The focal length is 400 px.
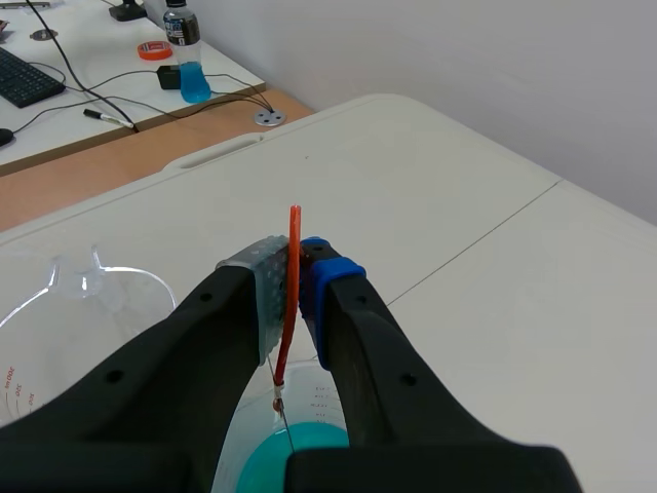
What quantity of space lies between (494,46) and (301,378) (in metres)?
0.550

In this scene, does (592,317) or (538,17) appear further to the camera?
(538,17)

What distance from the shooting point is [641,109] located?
1.509ft

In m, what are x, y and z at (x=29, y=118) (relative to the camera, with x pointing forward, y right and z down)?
(0.878, -0.677, -0.278)

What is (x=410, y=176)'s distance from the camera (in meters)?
0.442

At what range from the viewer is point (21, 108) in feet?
2.980

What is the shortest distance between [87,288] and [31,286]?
0.456 feet

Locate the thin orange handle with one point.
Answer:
(295, 257)

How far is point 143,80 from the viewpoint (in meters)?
1.017

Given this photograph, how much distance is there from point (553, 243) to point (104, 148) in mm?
848

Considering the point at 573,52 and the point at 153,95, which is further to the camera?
the point at 153,95

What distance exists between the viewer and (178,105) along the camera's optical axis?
36.88 inches

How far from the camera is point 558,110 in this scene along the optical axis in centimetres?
53.1

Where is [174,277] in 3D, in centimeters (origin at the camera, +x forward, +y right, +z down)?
(33.5, -13.4, 2.8)

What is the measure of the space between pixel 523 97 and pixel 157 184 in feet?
1.620

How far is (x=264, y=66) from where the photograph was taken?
3.389 ft

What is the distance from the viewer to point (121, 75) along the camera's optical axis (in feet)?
3.386

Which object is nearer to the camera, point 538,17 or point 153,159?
point 538,17
